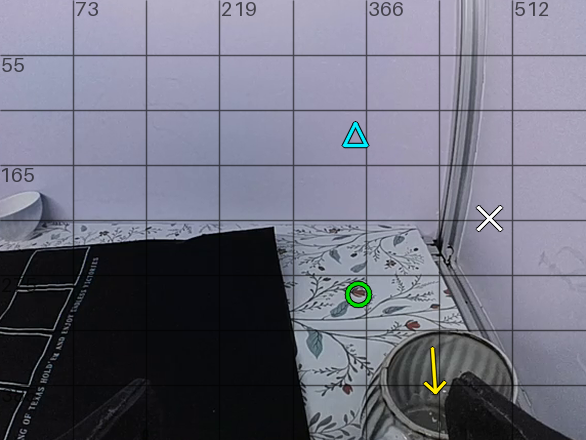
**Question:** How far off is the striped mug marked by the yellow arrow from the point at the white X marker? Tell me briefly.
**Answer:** It's about 0.264 m.

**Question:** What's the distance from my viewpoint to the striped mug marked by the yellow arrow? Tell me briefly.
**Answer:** Estimated at 0.213 m.

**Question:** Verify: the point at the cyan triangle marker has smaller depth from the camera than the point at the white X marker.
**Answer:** No.

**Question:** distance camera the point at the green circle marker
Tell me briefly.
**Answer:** The depth is 0.366 m.

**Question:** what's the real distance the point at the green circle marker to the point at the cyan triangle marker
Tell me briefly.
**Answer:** Roughly 0.219 m in a straight line.

